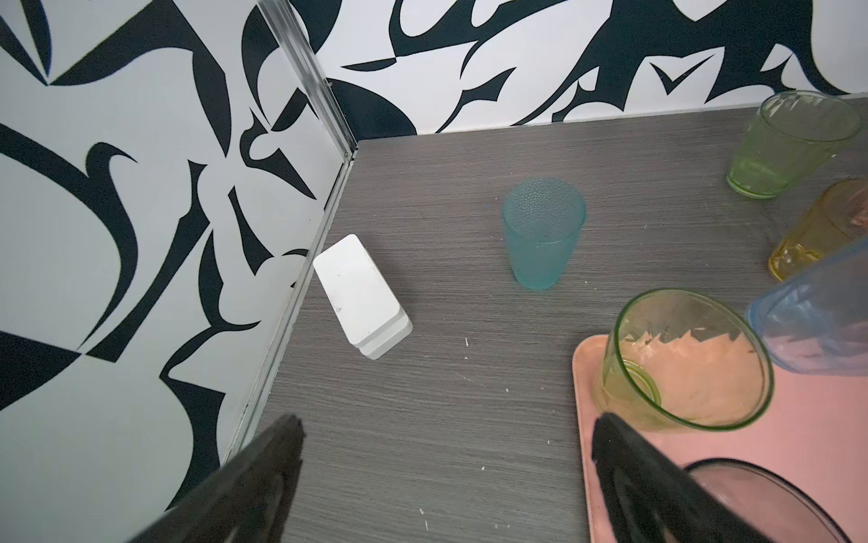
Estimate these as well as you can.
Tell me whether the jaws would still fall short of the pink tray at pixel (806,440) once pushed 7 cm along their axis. Yes.
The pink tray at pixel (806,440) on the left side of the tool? No.
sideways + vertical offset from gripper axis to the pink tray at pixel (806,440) Right 31.7 cm and down 16.3 cm.
